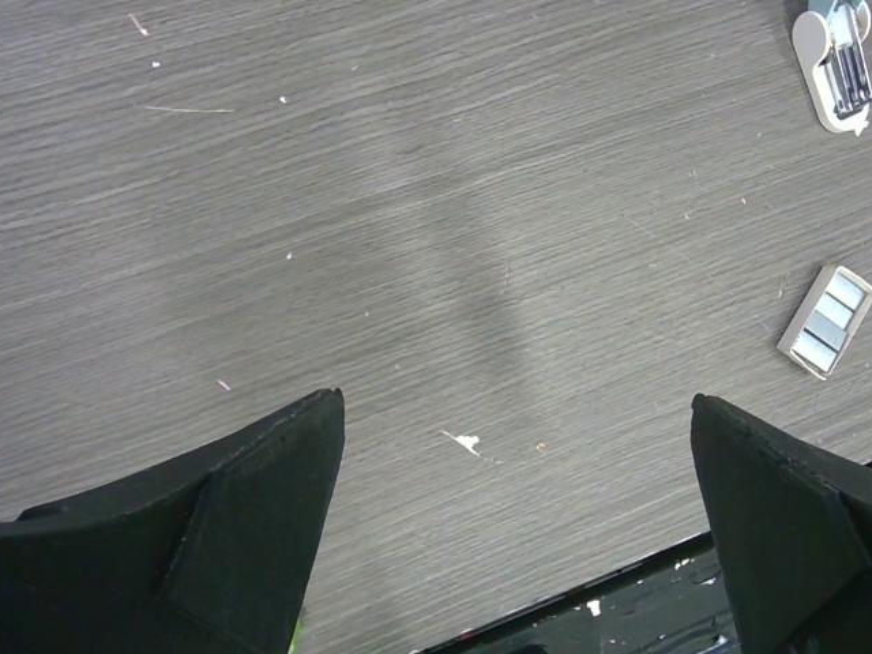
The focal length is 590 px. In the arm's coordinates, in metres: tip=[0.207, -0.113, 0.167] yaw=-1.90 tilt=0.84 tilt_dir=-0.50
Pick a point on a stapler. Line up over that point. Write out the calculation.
Stapler: pixel (833, 55)
Spot straight below the gripper: (464, 350)
Gap right in the picture ≈ 0.190 m
Gap up in the picture ≈ 0.154 m
Picture right, in the arm's axes = (cos(yaw), sin(yaw)) = (cos(-1.90), sin(-1.90)) = (-0.323, -0.946)
Picture up, in the arm's axes = (-sin(yaw), cos(yaw)) = (0.946, -0.323)
Move = gap right * picture right + gap up * picture up = 0.190 * (-0.323, -0.946) + 0.154 * (0.946, -0.323) = (0.084, -0.229) m
Target = tip + move = (0.207, -0.113) + (0.084, -0.229) = (0.291, -0.342) m
Length of the move = sqrt(0.084^2 + (-0.229)^2) = 0.244 m
Lined up already (within 0.02 m)? 0.244 >= 0.02, so no
